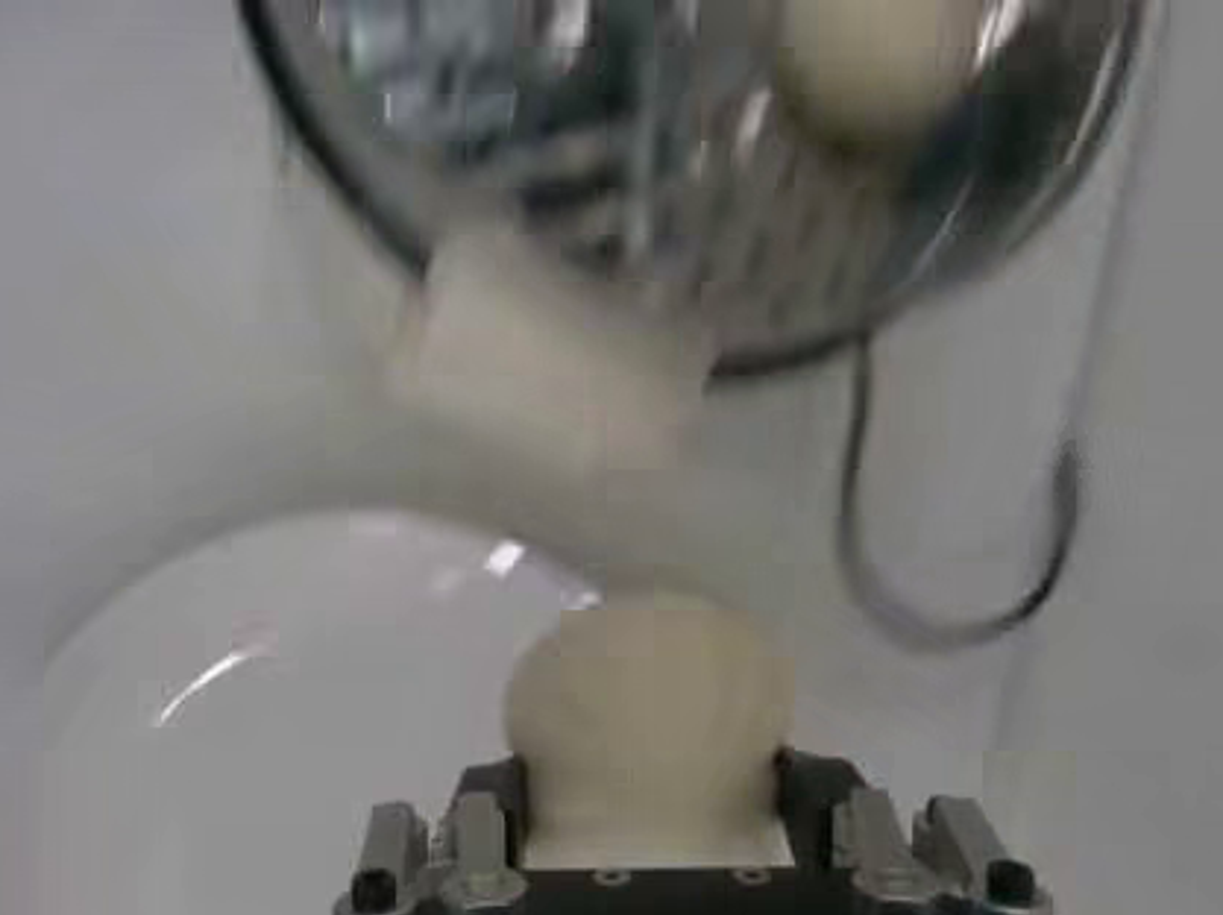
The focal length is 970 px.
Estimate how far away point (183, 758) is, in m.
0.414
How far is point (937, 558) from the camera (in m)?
0.533
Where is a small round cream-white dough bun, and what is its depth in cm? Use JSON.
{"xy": [872, 54], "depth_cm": 34.2}
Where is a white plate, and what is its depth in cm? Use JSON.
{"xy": [265, 699], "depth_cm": 42.5}
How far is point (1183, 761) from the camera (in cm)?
43.0
